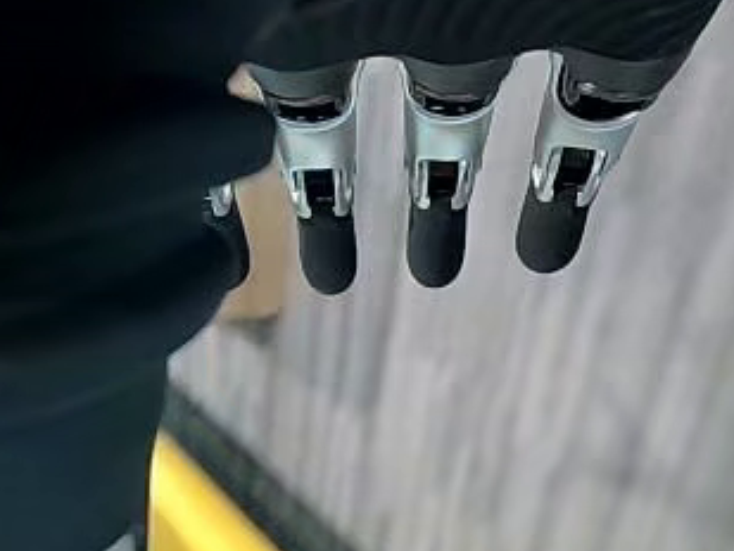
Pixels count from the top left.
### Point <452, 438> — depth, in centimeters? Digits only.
73.7

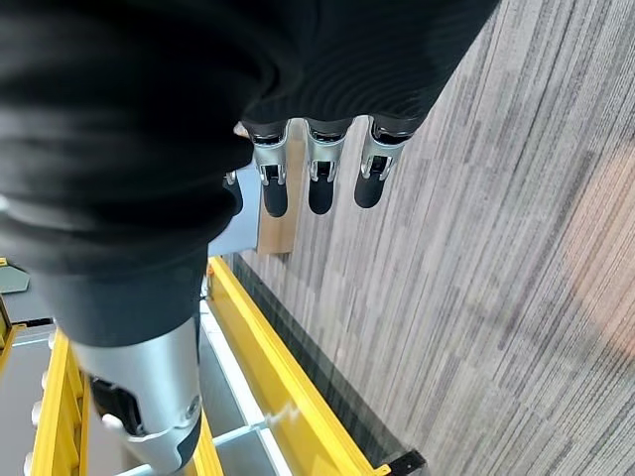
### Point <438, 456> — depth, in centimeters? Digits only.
67.8

